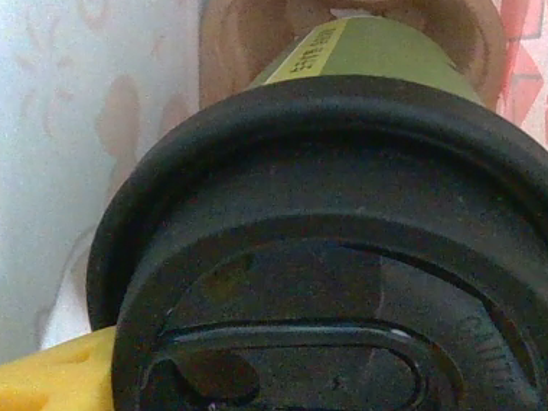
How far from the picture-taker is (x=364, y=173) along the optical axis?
0.229ft

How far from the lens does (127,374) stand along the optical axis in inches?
3.26

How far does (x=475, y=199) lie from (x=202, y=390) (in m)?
0.050

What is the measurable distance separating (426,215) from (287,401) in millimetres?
39

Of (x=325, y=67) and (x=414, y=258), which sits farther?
(x=325, y=67)

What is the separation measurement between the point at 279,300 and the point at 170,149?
0.025 meters

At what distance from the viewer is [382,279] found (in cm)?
7.1

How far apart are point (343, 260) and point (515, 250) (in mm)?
22

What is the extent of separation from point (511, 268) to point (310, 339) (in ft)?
0.091

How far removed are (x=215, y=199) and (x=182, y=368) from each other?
1.10 inches

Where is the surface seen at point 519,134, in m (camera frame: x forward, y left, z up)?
(0.075, -0.035, 0.010)

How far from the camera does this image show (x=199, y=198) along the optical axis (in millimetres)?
77

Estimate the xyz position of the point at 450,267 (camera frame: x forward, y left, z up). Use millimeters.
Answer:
(66, -21, -7)

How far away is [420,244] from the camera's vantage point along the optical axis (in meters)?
0.065

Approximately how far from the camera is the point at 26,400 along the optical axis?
0.076 m

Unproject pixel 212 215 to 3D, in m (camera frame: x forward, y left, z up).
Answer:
(0.071, 0.007, -0.001)

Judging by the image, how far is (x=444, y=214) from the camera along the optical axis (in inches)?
2.63

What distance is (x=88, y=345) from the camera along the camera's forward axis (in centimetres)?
8.9

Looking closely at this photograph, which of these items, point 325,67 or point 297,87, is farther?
point 325,67

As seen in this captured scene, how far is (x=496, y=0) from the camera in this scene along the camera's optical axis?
0.658ft
